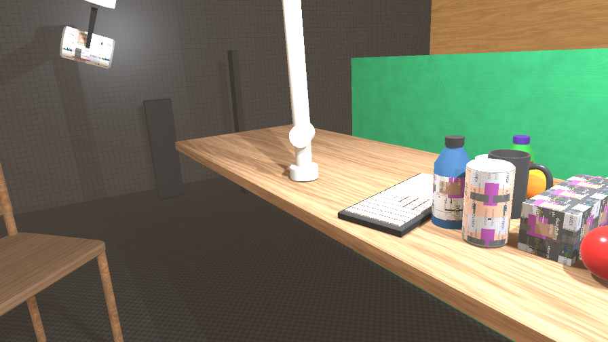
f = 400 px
**Is the can at (488,202) less than 40 cm out from the lens? True or false?**
false

**Is the box at (563,218) less than 25 cm out from the lens? True or false?**
false

**Is the bottle at (449,184) less than 30 cm out from the lens? True or false?**
false

**Is the point at (45,302) less than 130 cm out from the lens? True or false?**
false

**Is the point at (513,233) less than 30 cm out from the lens? True or false?**
false

